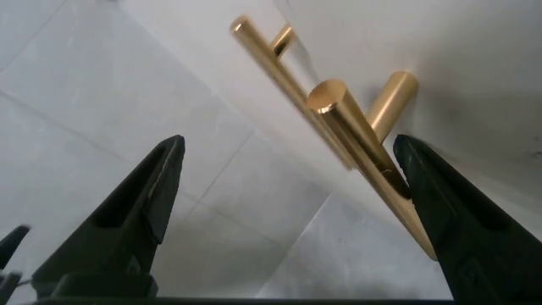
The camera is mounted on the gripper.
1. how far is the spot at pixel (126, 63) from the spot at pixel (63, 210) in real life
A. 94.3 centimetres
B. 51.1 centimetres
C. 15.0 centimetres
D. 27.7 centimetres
D
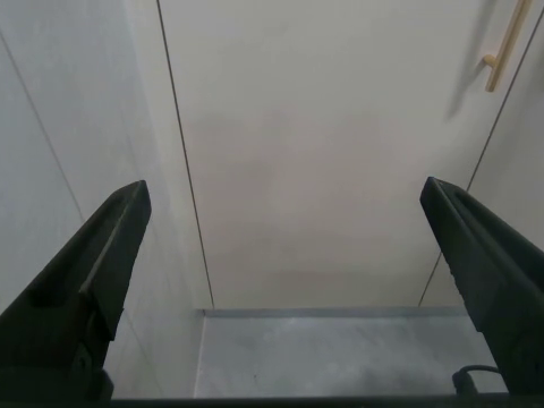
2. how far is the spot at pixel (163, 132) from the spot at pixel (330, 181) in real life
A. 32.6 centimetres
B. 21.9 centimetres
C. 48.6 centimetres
B
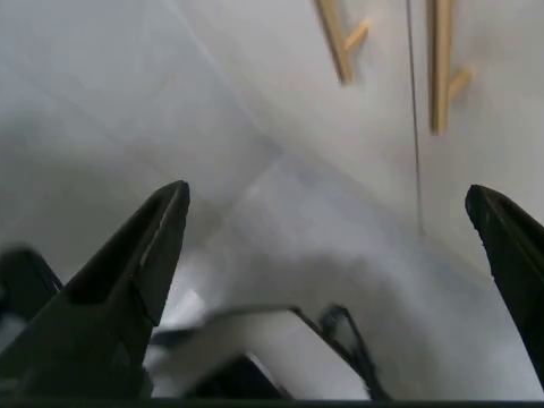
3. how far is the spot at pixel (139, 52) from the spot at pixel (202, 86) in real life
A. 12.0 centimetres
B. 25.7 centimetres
A
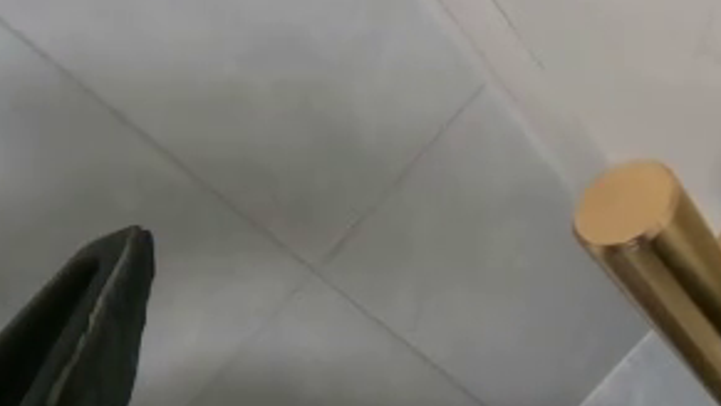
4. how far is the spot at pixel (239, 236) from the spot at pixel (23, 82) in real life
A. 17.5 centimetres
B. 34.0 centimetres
A
